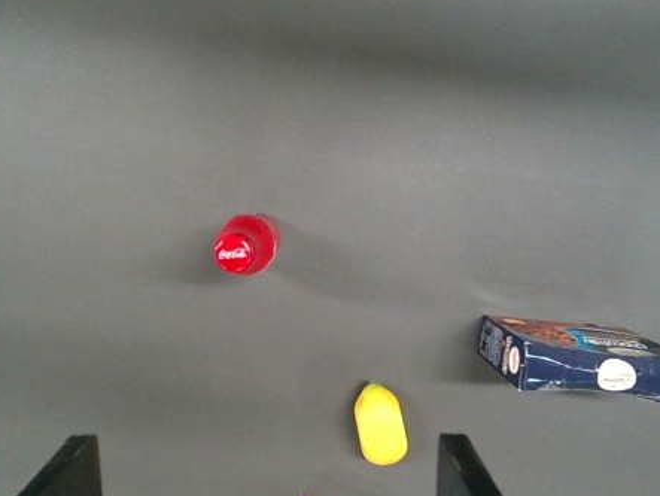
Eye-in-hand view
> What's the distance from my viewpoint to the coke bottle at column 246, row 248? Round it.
About 43 cm.
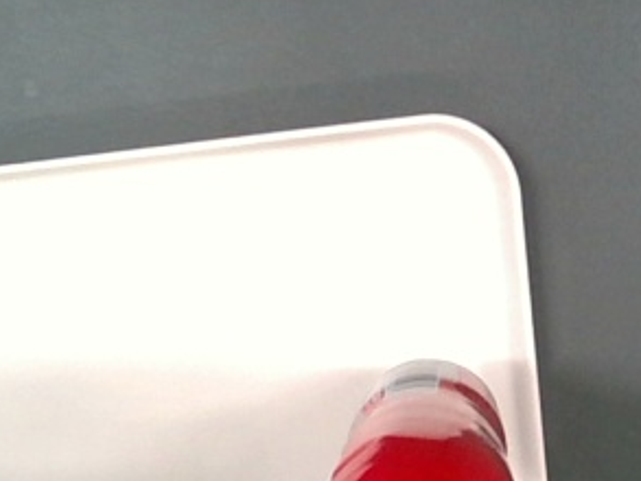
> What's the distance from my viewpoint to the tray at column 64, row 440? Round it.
About 36 cm.
